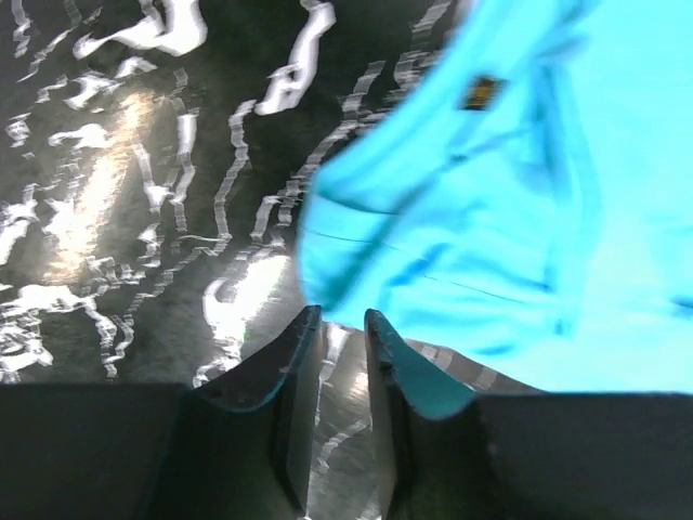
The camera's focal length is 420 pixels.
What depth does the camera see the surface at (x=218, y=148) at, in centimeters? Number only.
19.1
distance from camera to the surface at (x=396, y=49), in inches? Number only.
7.6
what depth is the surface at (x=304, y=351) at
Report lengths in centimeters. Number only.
9.9
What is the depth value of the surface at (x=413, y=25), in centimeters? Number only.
19.2
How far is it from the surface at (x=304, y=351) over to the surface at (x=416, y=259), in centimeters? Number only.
12.9
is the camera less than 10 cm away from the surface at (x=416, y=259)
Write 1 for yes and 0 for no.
0
